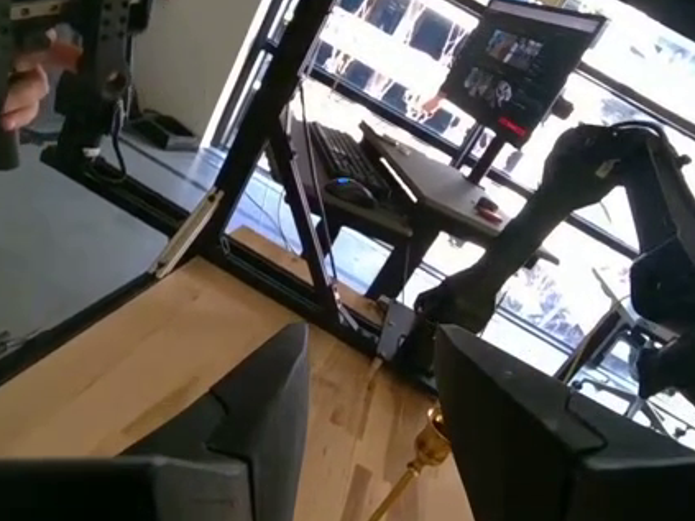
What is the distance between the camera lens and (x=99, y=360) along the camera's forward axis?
1.658ft

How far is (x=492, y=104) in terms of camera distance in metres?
1.387

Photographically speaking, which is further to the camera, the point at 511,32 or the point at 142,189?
the point at 511,32

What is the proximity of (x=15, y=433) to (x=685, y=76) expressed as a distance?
3.993m

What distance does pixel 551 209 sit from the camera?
2.057ft

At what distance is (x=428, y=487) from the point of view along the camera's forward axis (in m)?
0.596

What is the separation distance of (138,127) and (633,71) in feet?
10.426

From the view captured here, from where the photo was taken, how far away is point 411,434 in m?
0.668

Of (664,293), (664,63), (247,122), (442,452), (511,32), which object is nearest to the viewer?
(442,452)

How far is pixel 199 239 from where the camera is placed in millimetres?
752

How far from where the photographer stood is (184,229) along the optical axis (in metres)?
0.707

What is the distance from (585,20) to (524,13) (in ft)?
0.815

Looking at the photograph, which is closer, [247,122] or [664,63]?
[247,122]

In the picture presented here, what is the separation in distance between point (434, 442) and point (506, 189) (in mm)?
3498

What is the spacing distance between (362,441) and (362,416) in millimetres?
42

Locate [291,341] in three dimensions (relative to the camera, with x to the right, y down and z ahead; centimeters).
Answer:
(-1.0, 1.4, 9.4)

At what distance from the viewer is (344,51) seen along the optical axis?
3.479 m

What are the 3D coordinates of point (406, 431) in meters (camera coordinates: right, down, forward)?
(0.073, 0.212, 0.665)

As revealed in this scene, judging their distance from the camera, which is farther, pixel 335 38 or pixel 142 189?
pixel 335 38

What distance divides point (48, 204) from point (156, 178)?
2.718ft

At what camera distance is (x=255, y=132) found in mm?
705

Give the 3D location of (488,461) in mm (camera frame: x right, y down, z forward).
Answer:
(21, 30, 80)

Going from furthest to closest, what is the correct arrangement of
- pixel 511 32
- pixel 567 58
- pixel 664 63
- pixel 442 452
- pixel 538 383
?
pixel 664 63, pixel 511 32, pixel 567 58, pixel 442 452, pixel 538 383
